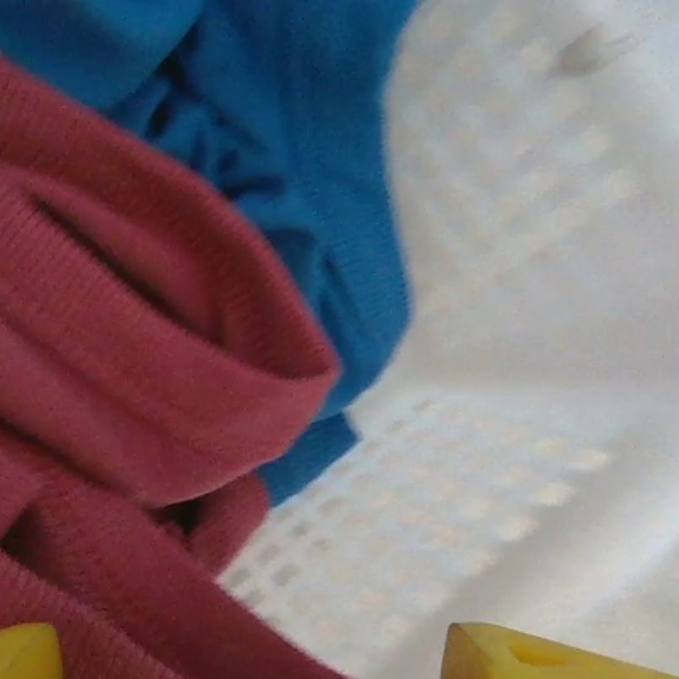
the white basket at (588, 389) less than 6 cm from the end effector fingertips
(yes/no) no
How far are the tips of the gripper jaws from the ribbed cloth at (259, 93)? around 12 cm
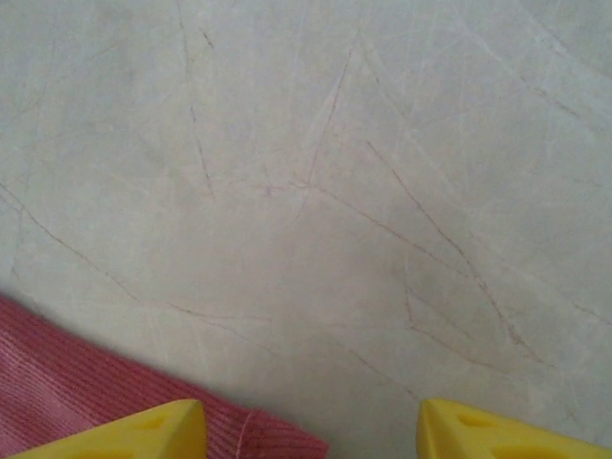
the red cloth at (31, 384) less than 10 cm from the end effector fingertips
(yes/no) yes
